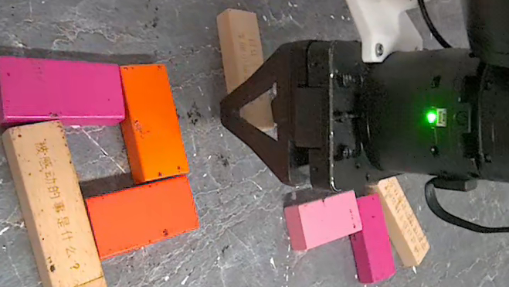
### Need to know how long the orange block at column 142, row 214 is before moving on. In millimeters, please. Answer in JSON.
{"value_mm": 57}

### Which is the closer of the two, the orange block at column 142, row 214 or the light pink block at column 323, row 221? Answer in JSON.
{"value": "orange block"}

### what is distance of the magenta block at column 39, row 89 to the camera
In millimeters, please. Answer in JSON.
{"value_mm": 248}

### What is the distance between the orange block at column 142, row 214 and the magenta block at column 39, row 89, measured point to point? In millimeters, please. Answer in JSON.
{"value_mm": 76}

